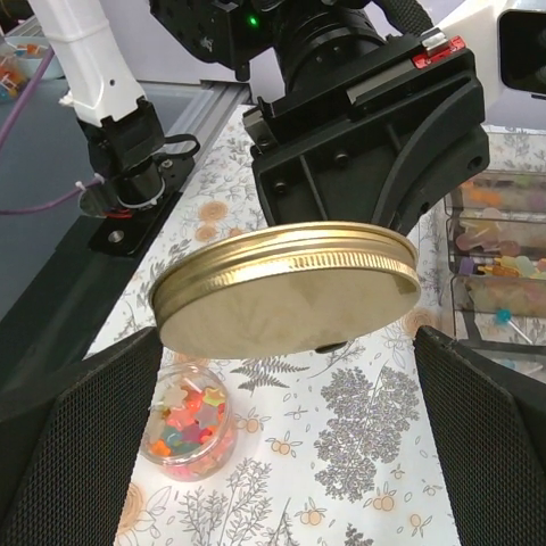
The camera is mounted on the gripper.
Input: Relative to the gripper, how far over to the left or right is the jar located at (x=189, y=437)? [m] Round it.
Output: Left: 0.08 metres
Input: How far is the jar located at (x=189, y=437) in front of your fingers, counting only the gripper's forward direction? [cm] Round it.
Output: Approx. 5 centimetres
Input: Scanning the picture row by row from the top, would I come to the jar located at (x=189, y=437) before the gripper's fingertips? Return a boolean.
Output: False
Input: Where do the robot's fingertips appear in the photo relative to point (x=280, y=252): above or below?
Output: Below
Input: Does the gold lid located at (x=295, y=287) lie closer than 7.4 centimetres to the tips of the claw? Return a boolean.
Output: True
